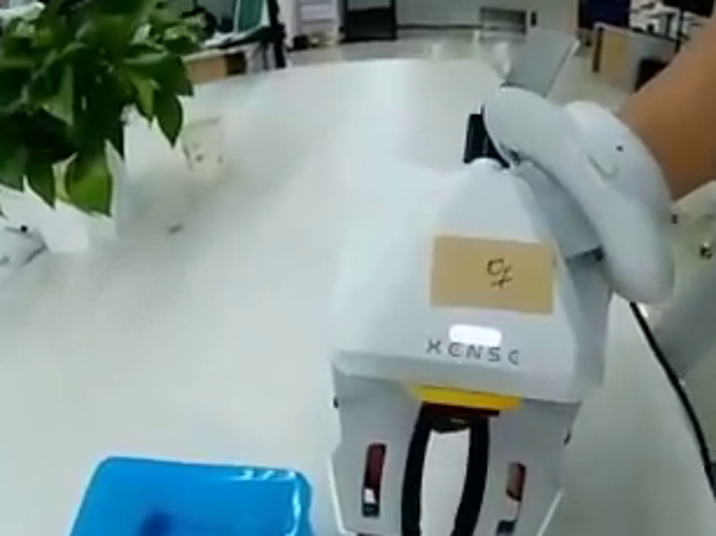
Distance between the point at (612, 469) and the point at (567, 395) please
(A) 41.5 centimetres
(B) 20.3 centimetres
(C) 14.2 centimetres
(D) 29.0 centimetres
B
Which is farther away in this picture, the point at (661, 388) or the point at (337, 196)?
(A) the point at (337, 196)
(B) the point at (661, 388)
A
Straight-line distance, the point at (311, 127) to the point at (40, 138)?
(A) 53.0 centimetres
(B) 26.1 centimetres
A
